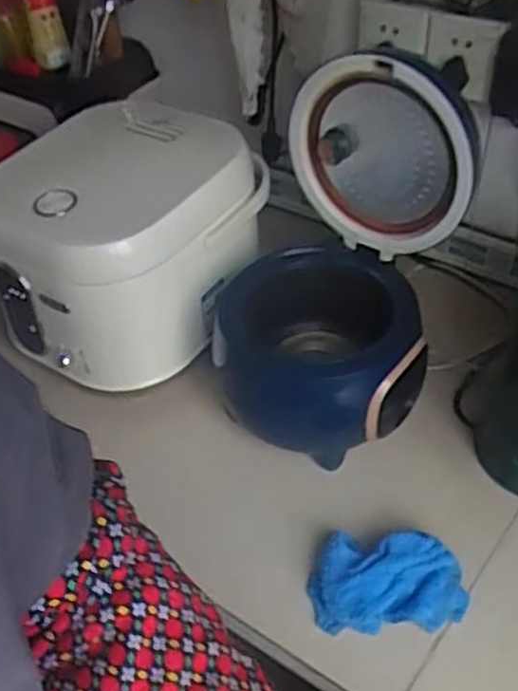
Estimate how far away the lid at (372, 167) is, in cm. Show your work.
Opposite edges: (385, 48), (385, 261)
Physical size ≈ 20.6 cm
Size in the image = 261 − 48 = 213 px
Focal length ≈ 740 px
Distance = focal length × physical size / size in the image = 740 × 20.6 / 213 = 71.6 cm
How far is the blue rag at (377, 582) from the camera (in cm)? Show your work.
Opposite edges: (307, 596), (468, 592)
Physical size ≈ 14.7 cm
Size in the image = √((468 − 307)² + (596 − 592)²) = 161 px
Distance = focal length × physical size / size in the image = 740 × 14.7 / 161 = 67.6 cm
